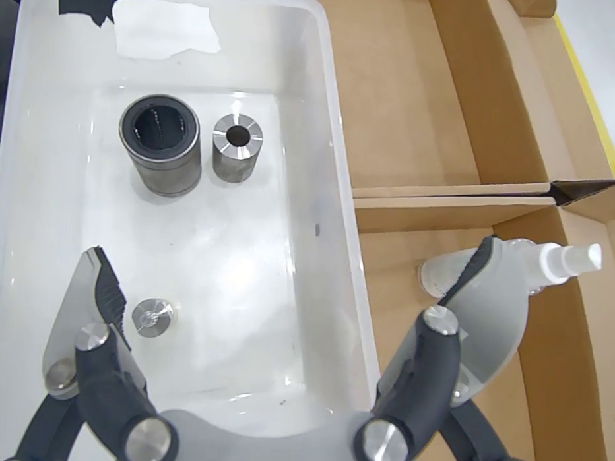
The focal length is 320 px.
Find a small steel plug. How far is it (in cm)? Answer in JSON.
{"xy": [155, 314], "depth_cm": 20.4}
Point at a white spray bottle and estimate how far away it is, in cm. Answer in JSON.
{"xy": [555, 259], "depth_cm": 18.1}
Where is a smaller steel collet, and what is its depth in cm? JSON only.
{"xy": [235, 145], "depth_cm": 25.1}
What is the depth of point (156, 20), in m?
0.222
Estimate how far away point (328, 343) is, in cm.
21.8
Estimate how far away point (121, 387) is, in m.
0.073
